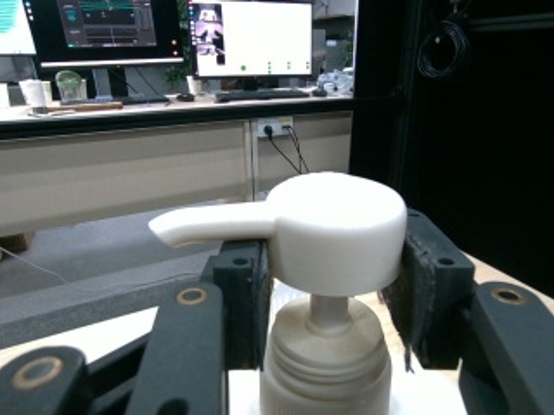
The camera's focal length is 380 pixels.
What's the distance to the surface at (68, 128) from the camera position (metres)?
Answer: Around 0.953 metres.
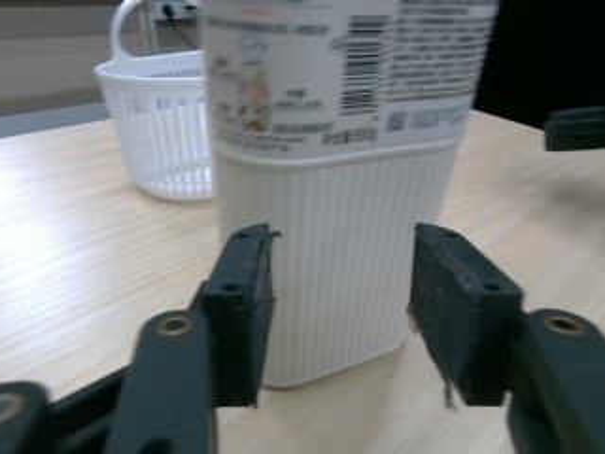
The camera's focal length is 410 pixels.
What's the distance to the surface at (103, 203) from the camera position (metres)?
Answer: Around 0.321 metres.
